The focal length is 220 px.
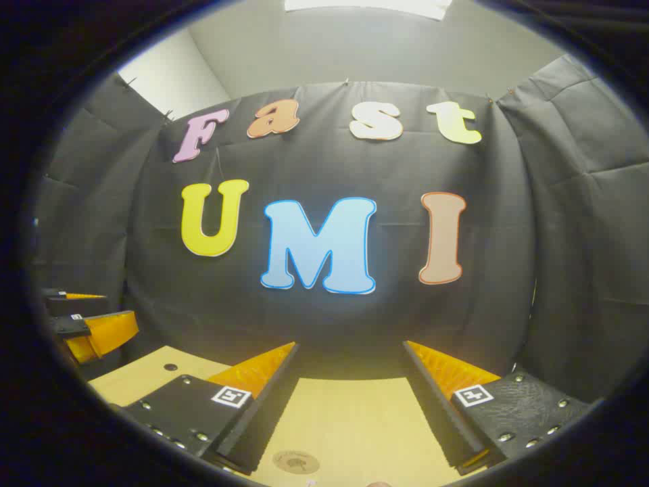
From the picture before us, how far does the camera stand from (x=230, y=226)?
705mm

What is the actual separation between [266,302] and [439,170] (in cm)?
70.7

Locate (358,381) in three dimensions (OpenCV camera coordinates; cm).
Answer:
(9.8, 49.6, 57.4)

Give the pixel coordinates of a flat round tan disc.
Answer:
(296, 462)

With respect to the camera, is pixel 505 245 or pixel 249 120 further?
pixel 249 120

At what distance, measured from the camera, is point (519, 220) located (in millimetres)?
535

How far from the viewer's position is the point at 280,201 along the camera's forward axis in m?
0.671

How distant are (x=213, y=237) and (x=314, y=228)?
36.9cm

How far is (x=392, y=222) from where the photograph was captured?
603 mm

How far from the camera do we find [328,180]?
2.148 feet

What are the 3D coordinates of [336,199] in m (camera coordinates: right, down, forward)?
(0.033, -0.148, 0.641)

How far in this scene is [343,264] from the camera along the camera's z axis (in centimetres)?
60.0

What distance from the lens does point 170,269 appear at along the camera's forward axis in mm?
736

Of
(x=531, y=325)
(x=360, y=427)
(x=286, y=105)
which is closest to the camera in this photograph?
(x=360, y=427)

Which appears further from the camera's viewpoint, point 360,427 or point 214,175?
point 214,175

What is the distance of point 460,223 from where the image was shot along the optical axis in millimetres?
575

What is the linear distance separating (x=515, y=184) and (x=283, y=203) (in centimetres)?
79.3

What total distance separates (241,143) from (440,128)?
73.4cm
